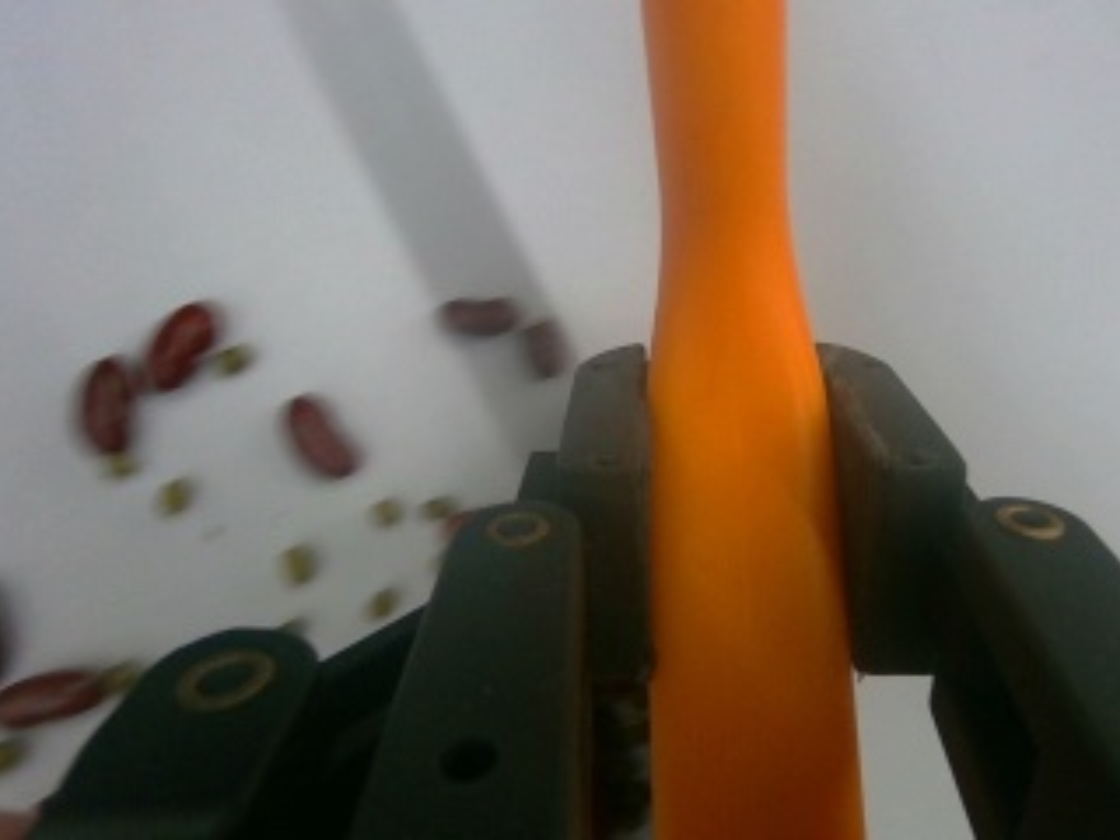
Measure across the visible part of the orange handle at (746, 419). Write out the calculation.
Actual size ≈ 1.9 cm
Endpoints: (651, 421), (826, 419)
Apparent size = √((826 - 651)² + (421 - 419)²) = 175 px
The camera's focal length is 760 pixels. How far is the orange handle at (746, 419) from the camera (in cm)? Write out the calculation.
Depth = focal length · actual size / apparent size = 760 · 1.9 / 175 = 8.3 cm
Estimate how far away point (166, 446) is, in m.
0.125
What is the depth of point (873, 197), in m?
0.175
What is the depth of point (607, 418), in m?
0.083
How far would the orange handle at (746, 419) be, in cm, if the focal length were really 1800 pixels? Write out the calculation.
Depth = focal length · actual size / apparent size = 1800 · 1.9 / 175 = 19.5 cm
